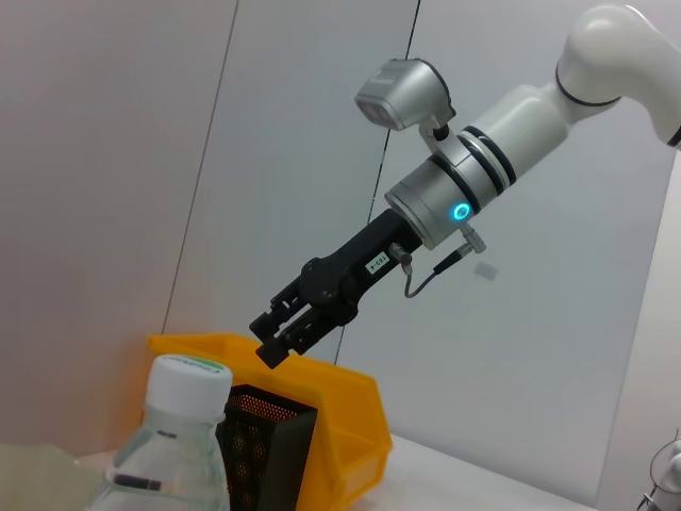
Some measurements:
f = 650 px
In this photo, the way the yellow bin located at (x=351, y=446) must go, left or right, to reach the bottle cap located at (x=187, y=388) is left.
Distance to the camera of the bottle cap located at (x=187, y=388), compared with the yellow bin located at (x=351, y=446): closer.
